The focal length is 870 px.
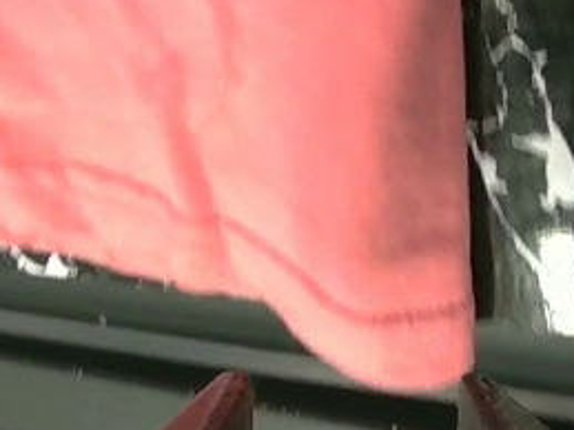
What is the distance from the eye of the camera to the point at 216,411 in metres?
0.125

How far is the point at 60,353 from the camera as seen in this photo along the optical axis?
286 millimetres

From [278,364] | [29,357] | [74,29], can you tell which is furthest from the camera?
[29,357]

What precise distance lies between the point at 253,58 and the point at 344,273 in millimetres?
43

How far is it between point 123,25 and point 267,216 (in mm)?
45

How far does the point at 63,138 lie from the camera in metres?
0.199

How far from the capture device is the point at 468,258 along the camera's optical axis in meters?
0.163

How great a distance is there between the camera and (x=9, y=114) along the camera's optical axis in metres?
0.200

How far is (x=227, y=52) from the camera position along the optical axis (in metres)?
0.162

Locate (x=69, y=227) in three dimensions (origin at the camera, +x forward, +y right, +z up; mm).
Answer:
(216, -52, -3)

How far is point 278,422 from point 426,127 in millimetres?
121

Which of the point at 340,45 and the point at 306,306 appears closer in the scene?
the point at 340,45

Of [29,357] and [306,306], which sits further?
[29,357]

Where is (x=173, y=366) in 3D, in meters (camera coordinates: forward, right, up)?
(0.259, -0.033, -0.045)

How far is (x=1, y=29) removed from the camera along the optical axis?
0.610 feet

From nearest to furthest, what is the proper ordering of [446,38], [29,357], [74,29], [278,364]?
[446,38], [74,29], [278,364], [29,357]

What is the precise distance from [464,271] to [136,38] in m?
0.076

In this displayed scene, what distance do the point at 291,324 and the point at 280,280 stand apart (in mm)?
11

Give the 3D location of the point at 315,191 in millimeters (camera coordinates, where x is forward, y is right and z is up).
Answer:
(165, 6, 4)

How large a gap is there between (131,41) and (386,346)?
77 mm

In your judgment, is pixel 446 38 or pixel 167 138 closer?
pixel 446 38

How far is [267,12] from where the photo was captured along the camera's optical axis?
151 millimetres

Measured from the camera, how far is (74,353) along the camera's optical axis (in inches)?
11.13
